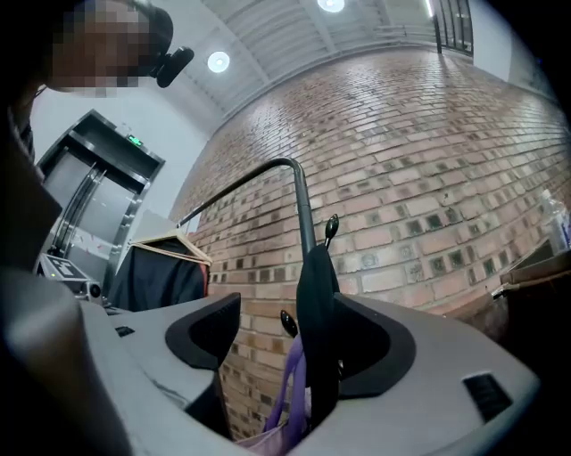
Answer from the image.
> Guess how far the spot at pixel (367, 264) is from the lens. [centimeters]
35.5 cm.
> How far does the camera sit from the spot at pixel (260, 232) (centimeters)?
62.5 cm.
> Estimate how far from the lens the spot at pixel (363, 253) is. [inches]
14.7 in.
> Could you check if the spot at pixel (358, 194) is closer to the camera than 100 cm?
Yes.
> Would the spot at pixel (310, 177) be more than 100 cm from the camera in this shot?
No.
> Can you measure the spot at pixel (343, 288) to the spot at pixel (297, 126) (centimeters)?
107.4 cm.
